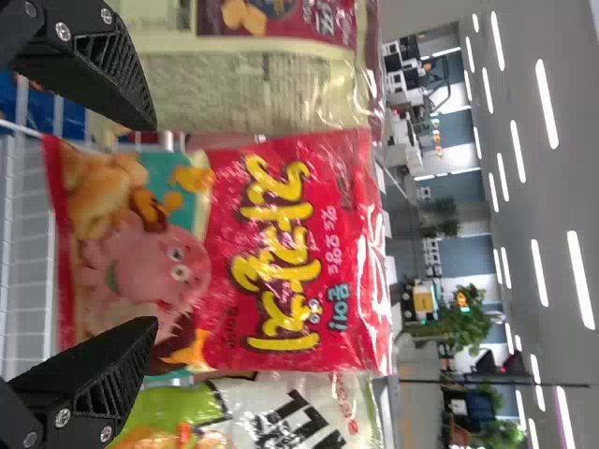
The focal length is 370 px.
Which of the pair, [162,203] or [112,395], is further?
[162,203]

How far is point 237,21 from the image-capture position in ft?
0.853

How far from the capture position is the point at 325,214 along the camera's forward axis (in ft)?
0.780

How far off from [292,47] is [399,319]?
6.460 metres

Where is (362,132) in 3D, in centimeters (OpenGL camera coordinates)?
(4.4, 6.8, -27.7)

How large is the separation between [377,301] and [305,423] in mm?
93

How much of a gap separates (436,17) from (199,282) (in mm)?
2375

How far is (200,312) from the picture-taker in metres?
0.220

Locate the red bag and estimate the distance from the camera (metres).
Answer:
(270,252), 0.226 metres

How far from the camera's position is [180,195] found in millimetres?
222

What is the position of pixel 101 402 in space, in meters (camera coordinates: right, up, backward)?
(-0.059, -0.052, -0.106)

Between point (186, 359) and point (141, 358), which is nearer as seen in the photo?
point (141, 358)

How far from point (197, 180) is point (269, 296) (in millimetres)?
84

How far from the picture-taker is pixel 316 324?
23.0 cm

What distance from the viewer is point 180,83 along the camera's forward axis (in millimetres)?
265

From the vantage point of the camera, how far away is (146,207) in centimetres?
21.9

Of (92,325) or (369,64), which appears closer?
(92,325)

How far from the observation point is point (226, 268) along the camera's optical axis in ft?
0.724
